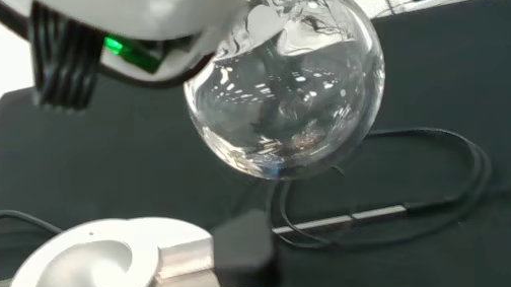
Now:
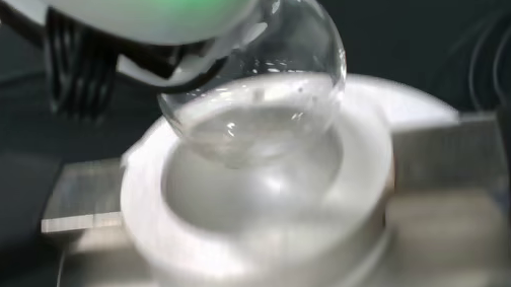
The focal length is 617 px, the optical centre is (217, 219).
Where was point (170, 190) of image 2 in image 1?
out of view
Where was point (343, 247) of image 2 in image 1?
out of view
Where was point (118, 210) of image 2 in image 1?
out of view
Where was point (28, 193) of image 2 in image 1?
out of view
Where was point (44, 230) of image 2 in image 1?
out of view
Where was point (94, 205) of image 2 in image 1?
out of view
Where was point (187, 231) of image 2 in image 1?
out of view
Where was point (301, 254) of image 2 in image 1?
out of view
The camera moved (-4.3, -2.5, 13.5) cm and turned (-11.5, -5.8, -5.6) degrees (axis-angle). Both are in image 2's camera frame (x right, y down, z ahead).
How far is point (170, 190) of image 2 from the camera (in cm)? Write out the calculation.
Same point in image 1: out of view, so can't triangulate
Depth ~ 17.7 cm
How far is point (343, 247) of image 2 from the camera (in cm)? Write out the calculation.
Same point in image 1: out of view, so can't triangulate
Depth ~ 15.3 cm
